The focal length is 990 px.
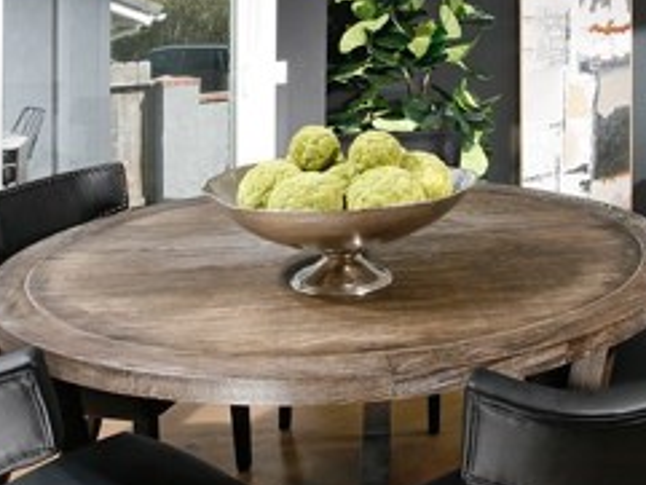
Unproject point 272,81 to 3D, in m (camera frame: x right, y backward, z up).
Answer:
(-0.22, -4.53, 0.74)

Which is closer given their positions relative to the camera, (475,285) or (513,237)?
(475,285)

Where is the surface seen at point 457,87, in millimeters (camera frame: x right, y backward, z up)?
(762, -5475, 880)

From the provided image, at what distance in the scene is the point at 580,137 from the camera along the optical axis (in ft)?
21.3

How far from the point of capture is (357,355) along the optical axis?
1.44 m

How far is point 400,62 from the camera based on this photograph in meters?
4.86

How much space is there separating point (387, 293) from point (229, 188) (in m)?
0.40

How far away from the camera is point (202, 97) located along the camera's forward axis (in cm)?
454

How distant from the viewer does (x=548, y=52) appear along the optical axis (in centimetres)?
625

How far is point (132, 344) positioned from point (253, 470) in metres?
1.43

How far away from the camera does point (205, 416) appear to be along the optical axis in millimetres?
3297

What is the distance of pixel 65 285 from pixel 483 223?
92 cm

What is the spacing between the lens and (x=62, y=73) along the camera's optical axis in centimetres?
416

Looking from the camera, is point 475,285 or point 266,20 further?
point 266,20

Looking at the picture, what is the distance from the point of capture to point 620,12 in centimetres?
667

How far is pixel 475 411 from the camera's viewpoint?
43.7 inches

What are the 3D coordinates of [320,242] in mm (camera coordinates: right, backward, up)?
(-1, -1646, 2)

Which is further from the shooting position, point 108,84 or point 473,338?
point 108,84

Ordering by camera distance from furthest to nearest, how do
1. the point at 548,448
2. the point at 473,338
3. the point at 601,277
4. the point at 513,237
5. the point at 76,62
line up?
the point at 76,62 > the point at 513,237 > the point at 601,277 > the point at 473,338 > the point at 548,448

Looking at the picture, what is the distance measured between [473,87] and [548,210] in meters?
3.77

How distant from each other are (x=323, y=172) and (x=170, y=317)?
0.36 m

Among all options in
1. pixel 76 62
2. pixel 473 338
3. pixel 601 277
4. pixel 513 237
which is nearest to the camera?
pixel 473 338

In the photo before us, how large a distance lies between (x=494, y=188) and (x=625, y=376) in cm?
69
